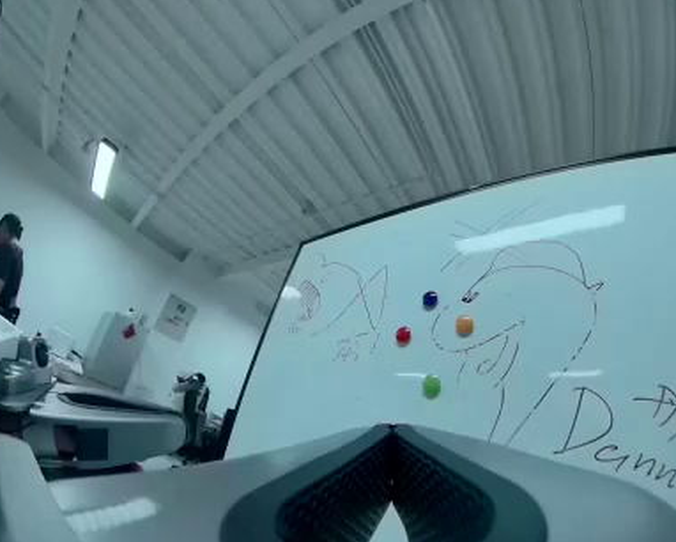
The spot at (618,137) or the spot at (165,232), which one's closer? spot at (618,137)
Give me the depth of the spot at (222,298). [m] 4.2
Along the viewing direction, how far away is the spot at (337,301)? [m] 0.6
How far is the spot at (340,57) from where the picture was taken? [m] 1.4
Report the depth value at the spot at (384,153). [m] 1.8
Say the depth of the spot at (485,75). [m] 1.2
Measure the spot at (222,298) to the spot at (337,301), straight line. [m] 4.0
